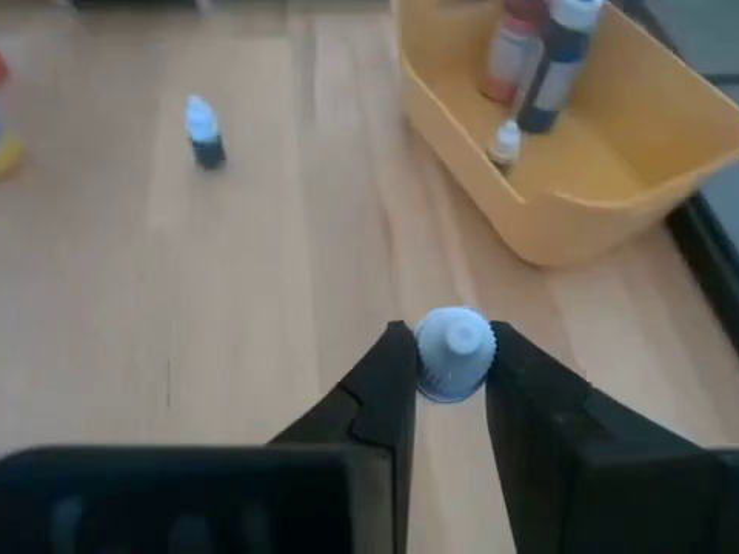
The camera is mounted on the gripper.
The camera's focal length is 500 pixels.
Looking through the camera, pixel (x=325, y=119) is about 34 centimetres away.
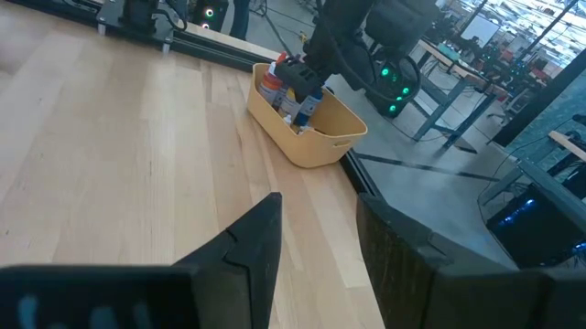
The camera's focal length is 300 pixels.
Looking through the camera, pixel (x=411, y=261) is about 7 centimetres away.
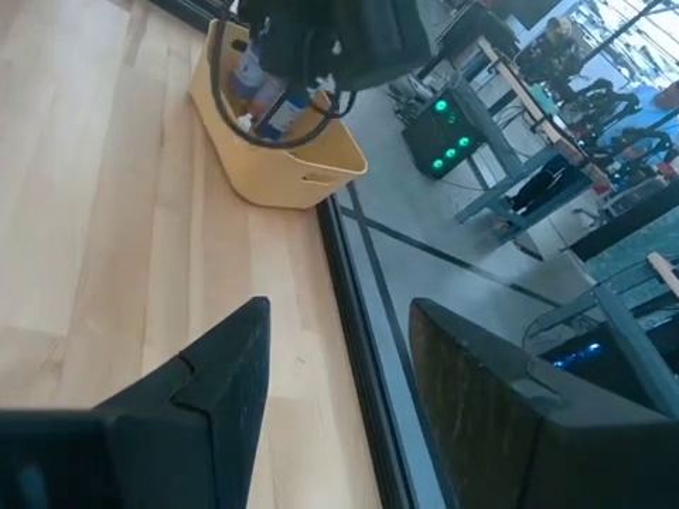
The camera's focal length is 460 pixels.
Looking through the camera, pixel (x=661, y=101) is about 340 centimetres away.
